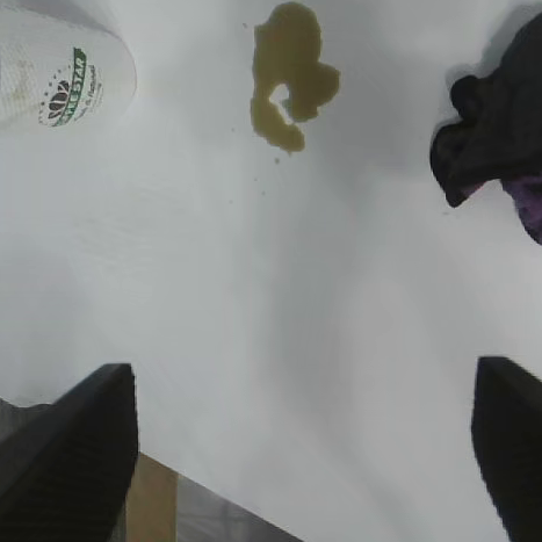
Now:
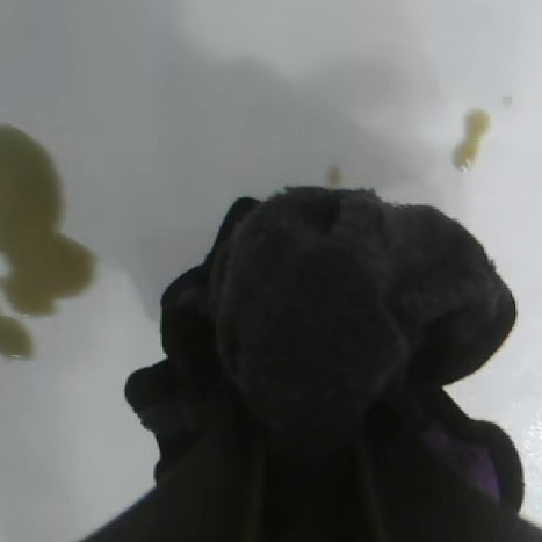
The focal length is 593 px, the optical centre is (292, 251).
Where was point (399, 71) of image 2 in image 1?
out of view
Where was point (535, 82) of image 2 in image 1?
out of view
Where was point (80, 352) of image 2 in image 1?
[331, 140]
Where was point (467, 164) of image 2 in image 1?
out of view
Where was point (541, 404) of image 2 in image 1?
out of view
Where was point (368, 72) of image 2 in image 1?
out of view
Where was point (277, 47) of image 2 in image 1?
out of view
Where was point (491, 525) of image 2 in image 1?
on the gripper
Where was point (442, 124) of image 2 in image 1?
out of view
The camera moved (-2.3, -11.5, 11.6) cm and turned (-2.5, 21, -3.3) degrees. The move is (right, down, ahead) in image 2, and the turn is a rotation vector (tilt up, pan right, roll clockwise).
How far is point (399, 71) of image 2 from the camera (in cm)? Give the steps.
Same point in image 1: out of view, so can't triangulate
Depth: about 16.7 cm
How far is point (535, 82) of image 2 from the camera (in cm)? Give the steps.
Same point in image 1: out of view, so can't triangulate
Depth: about 16.5 cm
